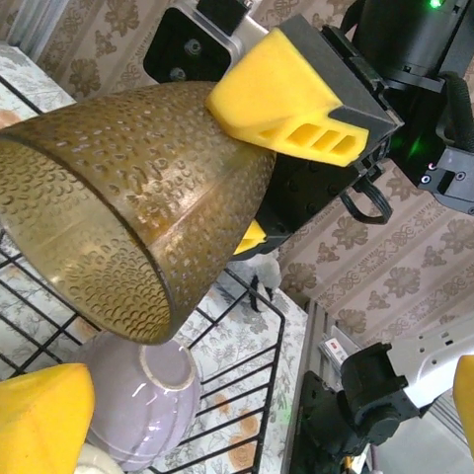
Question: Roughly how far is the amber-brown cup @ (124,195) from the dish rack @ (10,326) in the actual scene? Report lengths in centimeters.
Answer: 31.5cm.

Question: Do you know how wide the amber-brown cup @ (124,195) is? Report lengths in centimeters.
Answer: 7.3cm.

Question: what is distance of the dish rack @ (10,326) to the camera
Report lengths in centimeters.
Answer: 32.5cm.

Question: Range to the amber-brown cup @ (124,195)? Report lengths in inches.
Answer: 3.4in.

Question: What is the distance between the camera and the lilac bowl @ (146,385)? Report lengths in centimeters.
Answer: 27.7cm.

